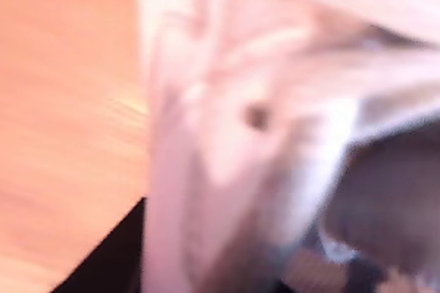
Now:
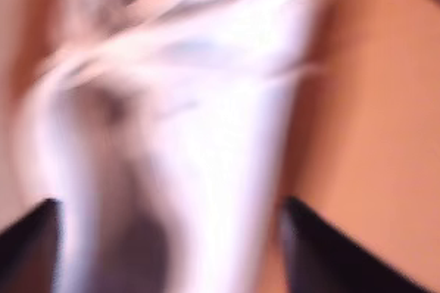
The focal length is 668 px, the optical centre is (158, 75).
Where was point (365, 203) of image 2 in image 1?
out of view
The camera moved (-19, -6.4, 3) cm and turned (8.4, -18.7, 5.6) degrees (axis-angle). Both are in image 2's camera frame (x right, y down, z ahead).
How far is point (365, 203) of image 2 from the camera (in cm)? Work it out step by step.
Match in image 1: out of view, so can't triangulate
Depth by eye ≈ 27.1 cm
